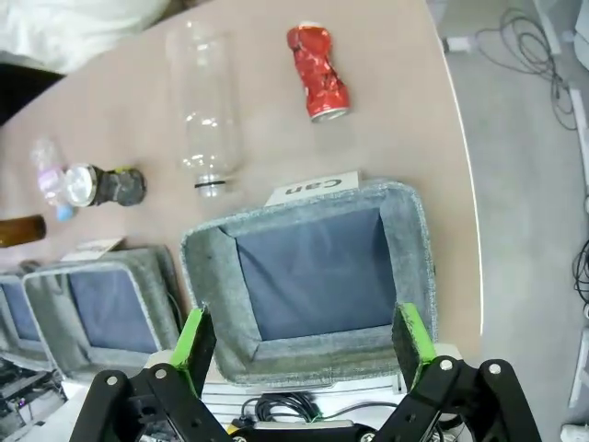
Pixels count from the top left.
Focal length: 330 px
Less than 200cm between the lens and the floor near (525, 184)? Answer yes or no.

yes

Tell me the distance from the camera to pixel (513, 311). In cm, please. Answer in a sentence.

That's 114.1cm.

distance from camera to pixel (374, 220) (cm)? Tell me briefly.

Depth: 41.1cm.

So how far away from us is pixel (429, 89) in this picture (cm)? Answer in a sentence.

It's about 38.1cm away.

